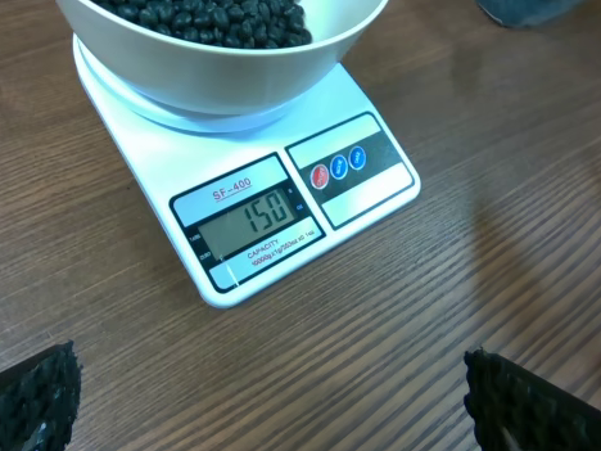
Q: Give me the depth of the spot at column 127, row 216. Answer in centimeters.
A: Approximately 22.4 cm.
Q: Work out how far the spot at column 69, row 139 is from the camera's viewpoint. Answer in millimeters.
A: Approximately 232 mm.
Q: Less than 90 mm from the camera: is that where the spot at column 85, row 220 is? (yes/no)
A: No.
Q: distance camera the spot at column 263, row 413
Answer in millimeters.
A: Approximately 205 mm.
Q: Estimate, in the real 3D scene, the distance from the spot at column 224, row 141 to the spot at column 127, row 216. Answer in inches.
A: Approximately 2.6 in.
